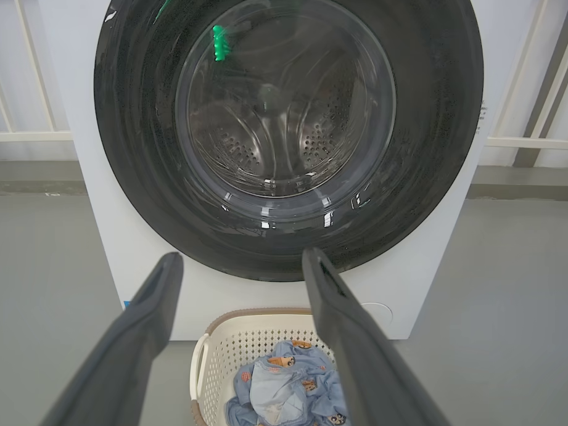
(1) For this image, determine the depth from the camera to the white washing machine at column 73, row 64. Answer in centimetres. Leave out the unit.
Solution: 33.6
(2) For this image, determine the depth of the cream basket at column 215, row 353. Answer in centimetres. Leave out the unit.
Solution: 50.9
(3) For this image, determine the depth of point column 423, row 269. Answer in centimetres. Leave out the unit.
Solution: 55.5
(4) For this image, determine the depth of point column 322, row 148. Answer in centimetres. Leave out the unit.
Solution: 47.3
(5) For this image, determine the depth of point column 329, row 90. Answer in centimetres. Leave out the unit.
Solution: 42.5
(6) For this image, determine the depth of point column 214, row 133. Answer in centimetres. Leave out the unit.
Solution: 43.8
